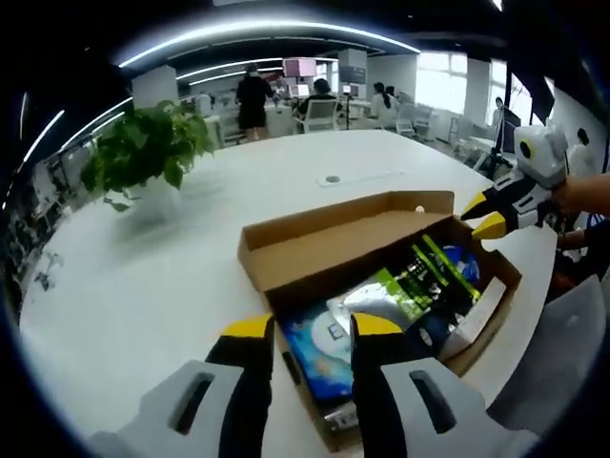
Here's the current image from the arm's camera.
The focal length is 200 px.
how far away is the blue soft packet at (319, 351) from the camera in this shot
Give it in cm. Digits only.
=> 17.6
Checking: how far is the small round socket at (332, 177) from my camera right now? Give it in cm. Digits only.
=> 55.3
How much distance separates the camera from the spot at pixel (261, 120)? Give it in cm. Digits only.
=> 245.4
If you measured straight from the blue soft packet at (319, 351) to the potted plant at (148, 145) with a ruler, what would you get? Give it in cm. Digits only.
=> 46.3
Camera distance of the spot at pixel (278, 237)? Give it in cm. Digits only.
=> 32.5
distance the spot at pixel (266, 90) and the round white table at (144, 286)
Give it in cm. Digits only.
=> 276.7
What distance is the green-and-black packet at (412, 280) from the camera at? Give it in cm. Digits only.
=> 21.0
